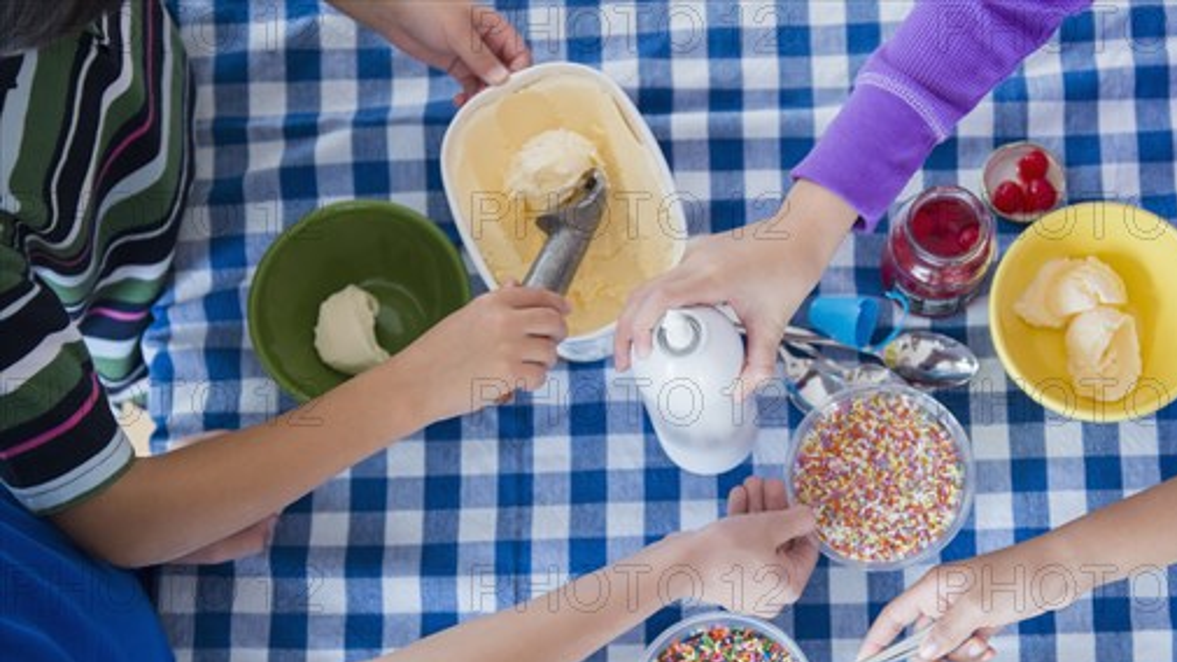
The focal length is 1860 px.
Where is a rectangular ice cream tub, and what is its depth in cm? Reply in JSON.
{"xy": [511, 220], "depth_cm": 118.1}
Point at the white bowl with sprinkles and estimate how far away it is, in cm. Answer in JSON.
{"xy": [882, 476], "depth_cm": 118.0}
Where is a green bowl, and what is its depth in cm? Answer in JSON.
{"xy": [339, 264], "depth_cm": 119.3}
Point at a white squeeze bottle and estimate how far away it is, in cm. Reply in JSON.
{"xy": [698, 390], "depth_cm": 109.1}
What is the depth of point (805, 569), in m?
1.167
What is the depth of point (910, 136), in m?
1.121
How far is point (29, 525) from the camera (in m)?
1.081
